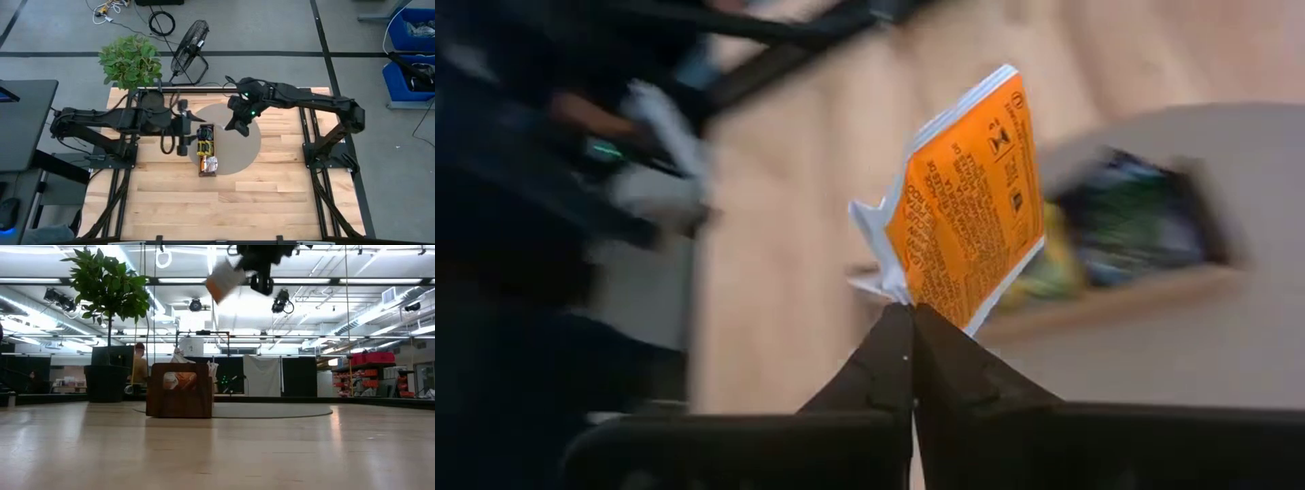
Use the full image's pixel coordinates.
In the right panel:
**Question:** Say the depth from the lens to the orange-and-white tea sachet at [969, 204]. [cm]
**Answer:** I'd say 11.7 cm.

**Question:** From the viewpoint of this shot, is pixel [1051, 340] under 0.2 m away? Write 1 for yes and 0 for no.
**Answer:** 0

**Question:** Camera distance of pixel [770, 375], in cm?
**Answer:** Somewhere near 45.0 cm.

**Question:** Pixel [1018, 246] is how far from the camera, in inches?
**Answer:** About 5.4 in.

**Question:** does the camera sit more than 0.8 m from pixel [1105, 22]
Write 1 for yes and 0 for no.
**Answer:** 0

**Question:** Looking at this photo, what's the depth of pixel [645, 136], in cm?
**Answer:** Close to 71.6 cm.

